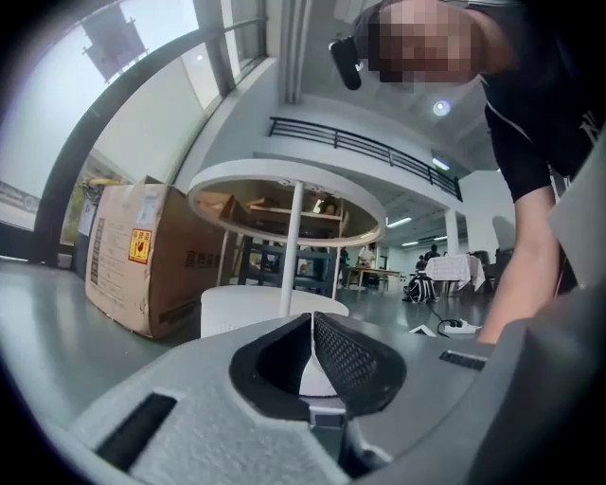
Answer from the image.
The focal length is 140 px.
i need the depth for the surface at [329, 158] 8.9 ft
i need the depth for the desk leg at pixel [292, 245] 0.6 ft
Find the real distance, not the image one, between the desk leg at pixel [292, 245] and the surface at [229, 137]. 7.4 ft
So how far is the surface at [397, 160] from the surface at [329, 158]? 6.8 ft
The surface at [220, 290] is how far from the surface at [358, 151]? 12.7 ft
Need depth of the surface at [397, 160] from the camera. 10.5 ft
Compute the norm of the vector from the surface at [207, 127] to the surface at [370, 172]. 9.8 ft
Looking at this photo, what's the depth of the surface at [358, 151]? 10.0 ft
